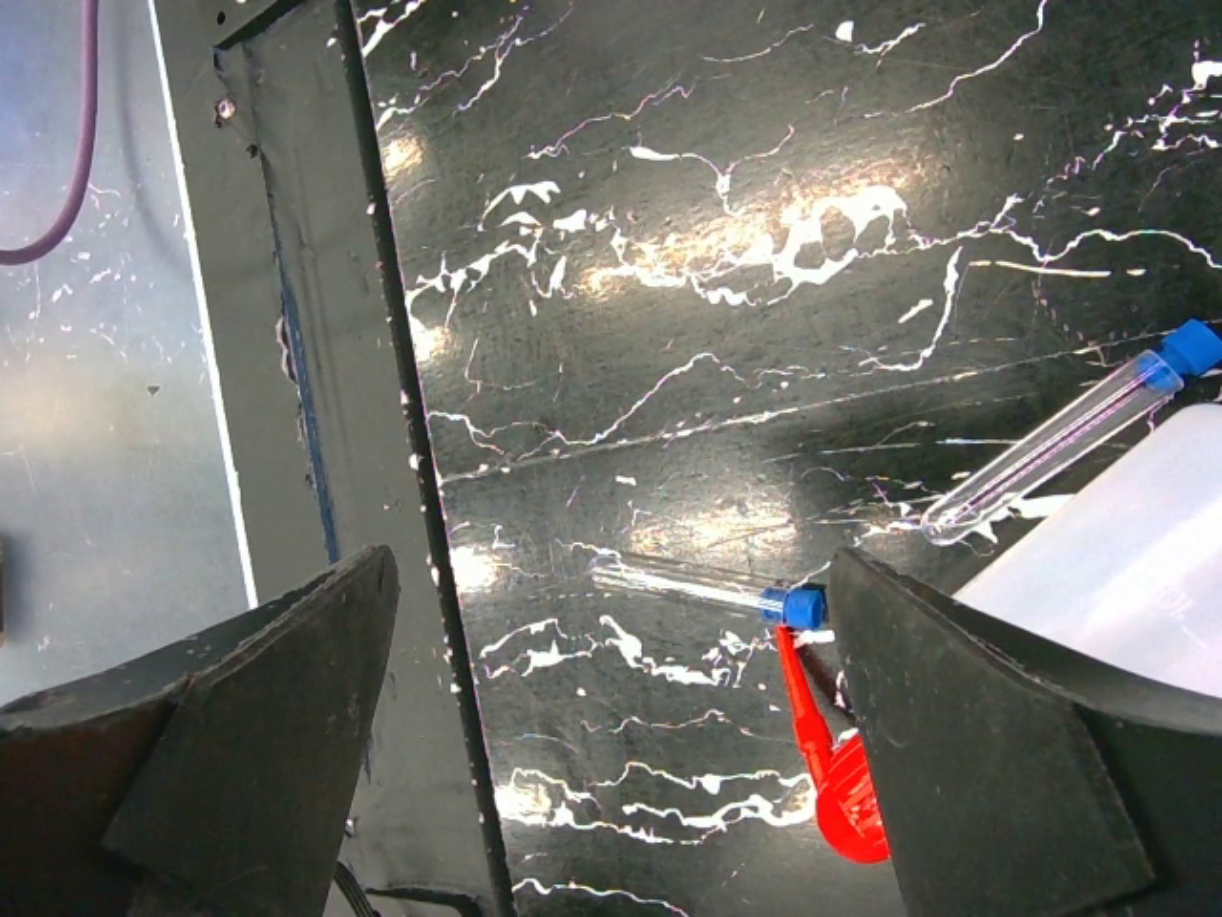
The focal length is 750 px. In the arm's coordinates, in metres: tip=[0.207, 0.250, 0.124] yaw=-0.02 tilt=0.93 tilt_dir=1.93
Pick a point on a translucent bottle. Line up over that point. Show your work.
Translucent bottle: pixel (1148, 381)
Going straight down, the gripper lands at: (769, 513)
Offset right in the picture ≈ 0.105 m
Offset up in the picture ≈ 0.039 m
Picture right, in the arm's axes = (cos(yaw), sin(yaw)) = (cos(-0.02), sin(-0.02)) = (1.000, -0.020)
Picture up, in the arm's axes = (-sin(yaw), cos(yaw)) = (0.020, 1.000)
Move = offset right × picture right + offset up × picture up = 0.105 × (1.000, -0.020) + 0.039 × (0.020, 1.000) = (0.106, 0.037) m
New position = tip + move = (0.207, 0.250) + (0.106, 0.037) = (0.313, 0.287) m
Distance to move = √(0.106² + 0.037²) = 0.112 m
Lined up before moving (within 0.02 m)? 0.112 ≥ 0.02, so no
